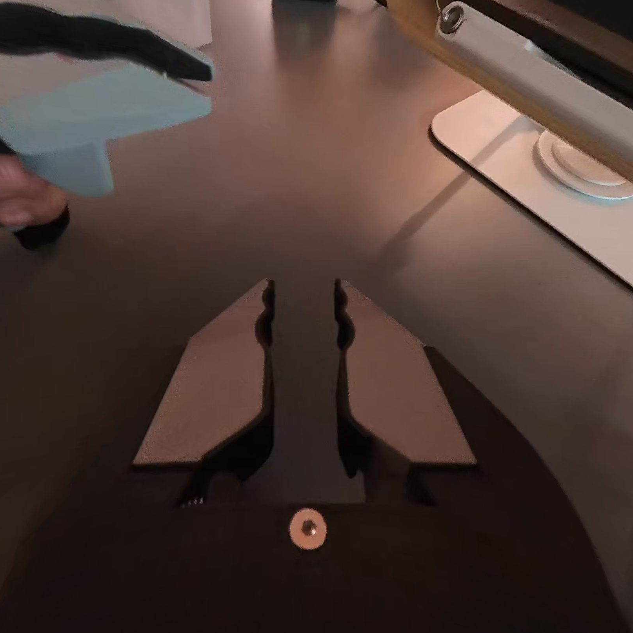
(1) pixel (77, 79) further than 0.04 metres from cam
Answer yes or no.
Solution: Yes.
(2) Find the distance between pixel (114, 260) and the camera. Tell me briefly.
Solution: Depth: 0.190 metres.
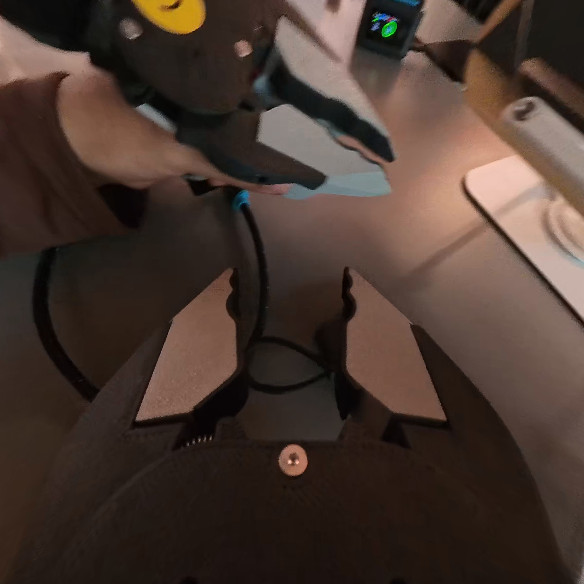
(3) pixel (312, 65) further than 0.2 metres from cam
Answer yes or no.
Solution: No.
(4) Find the distance between pixel (34, 459) and the camera. Tell me briefly.
Solution: Depth: 0.133 metres.
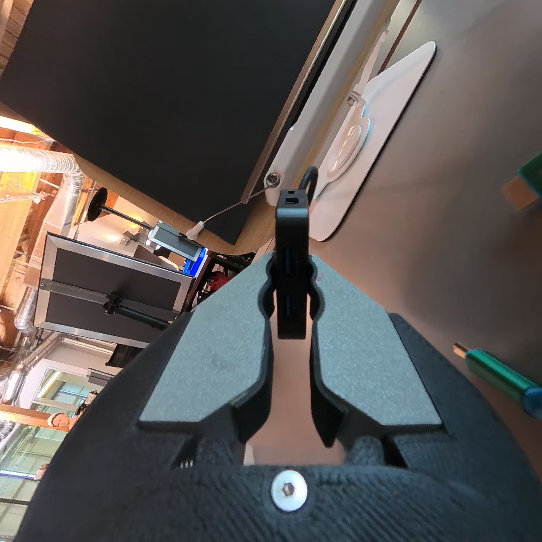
(5) pixel (136, 122) further than 0.2 metres from cam
Answer yes or no.
Solution: Yes.
(6) Find the distance between pixel (515, 178) and the camera. Tell me briefly.
Solution: Depth: 0.133 metres.
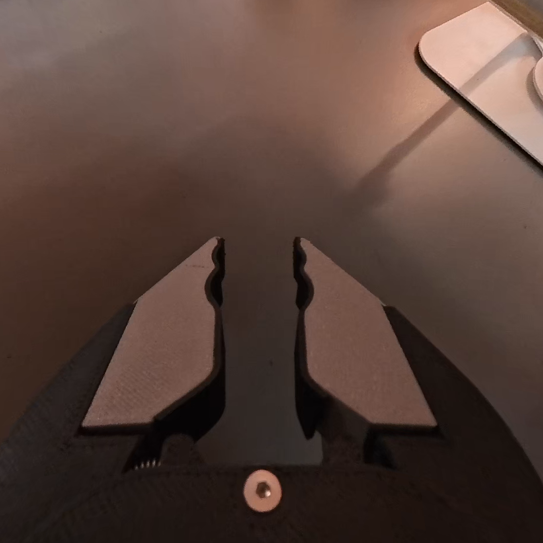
(7) pixel (377, 245) further than 0.3 metres from cam
Answer yes or no.
Solution: No.
(8) Find the distance between pixel (118, 156) and the camera. Tell me briefly.
Solution: Depth: 0.186 metres.
